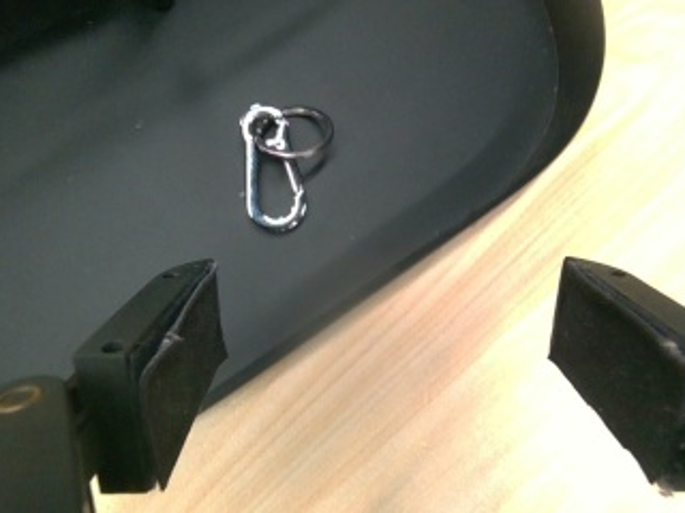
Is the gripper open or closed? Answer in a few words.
It is open

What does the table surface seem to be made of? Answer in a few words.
Light-coloured wood

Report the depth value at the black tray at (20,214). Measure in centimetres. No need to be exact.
17

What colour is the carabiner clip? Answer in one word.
Silver

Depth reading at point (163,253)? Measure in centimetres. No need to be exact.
18

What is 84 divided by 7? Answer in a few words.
It is 12

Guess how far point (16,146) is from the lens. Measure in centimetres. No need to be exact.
17

